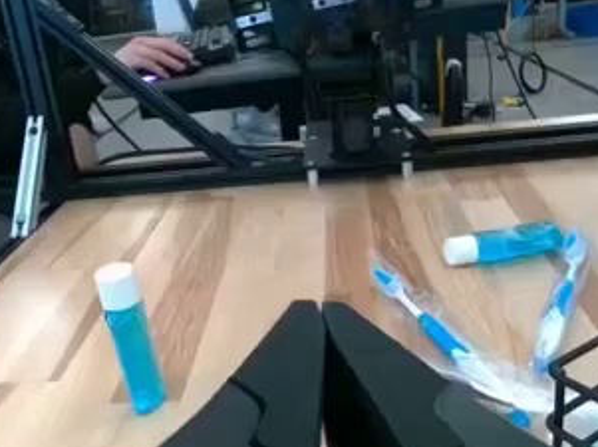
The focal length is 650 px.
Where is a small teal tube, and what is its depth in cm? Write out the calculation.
Pixel: (517, 243)
Edge pixels: (443, 255), (561, 235)
Apparent span = sqrt((561 - 443)^2 + (255 - 235)^2) = 120 px
Actual span ≈ 9.8 cm
Distance from the camera = focal length * actual span / apparent span = 650 * 9.8 / 120 = 53.1 cm
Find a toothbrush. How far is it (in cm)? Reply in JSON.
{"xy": [551, 330], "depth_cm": 41.5}
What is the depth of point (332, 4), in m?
0.548
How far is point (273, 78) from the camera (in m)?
1.147
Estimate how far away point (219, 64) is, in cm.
124.9
